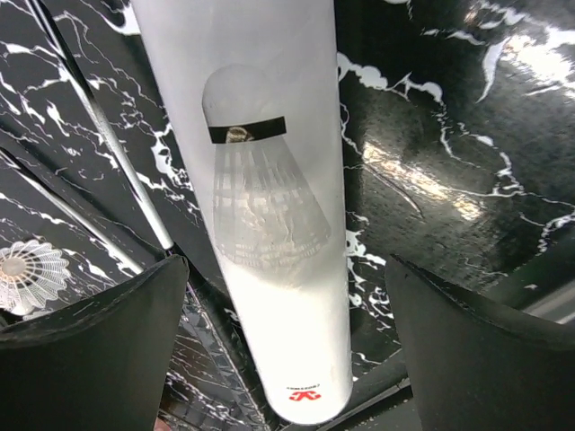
Suppose the white tube at pixel x=244, y=67 stays put and the white shuttlecock at pixel x=34, y=273 is blown toward it. Would the white shuttlecock at pixel x=34, y=273 drift to the right in the photo?
(A) no
(B) yes
Answer: B
Suppose the white shuttlecock at pixel x=34, y=273 and the white tube at pixel x=244, y=67 were shifted, keeping their distances from the camera, so it looked straight through both. Which would be at the back, the white tube at pixel x=244, y=67 or the white shuttlecock at pixel x=34, y=273?
(A) the white shuttlecock
(B) the white tube
Answer: A
Which way should the wrist shift in the image, left or right, to go from hovering above the white tube at pixel x=244, y=67 to hovering above the white shuttlecock at pixel x=34, y=273?
(A) right
(B) left
Answer: B
Which of the white shuttlecock at pixel x=34, y=273 or the white tube at pixel x=244, y=67 could a straight wire from the camera reach using the shorter length?
(A) the white shuttlecock
(B) the white tube
Answer: B
